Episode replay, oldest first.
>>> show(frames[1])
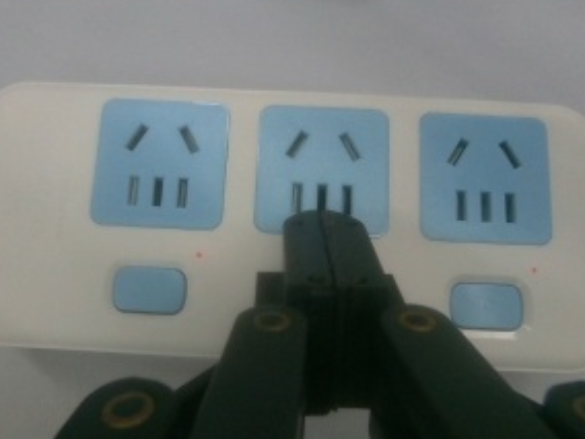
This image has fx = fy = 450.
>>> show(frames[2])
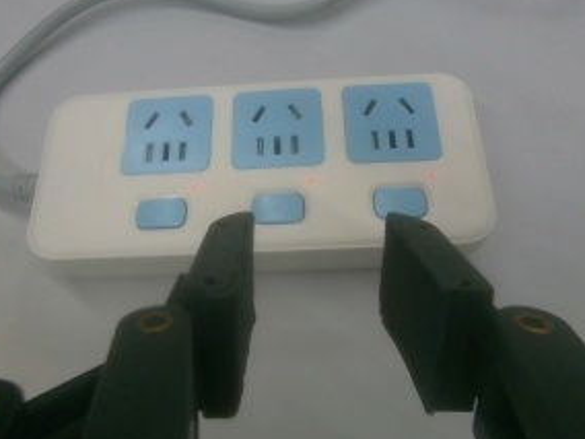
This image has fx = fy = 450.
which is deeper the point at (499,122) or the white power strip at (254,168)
the point at (499,122)
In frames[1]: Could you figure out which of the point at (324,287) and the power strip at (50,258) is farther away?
the power strip at (50,258)
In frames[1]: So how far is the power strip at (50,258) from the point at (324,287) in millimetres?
approx. 75mm
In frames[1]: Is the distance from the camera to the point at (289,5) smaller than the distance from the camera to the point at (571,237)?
no
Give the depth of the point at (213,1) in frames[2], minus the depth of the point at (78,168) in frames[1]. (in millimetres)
114mm
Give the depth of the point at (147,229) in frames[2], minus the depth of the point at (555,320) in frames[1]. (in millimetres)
44mm
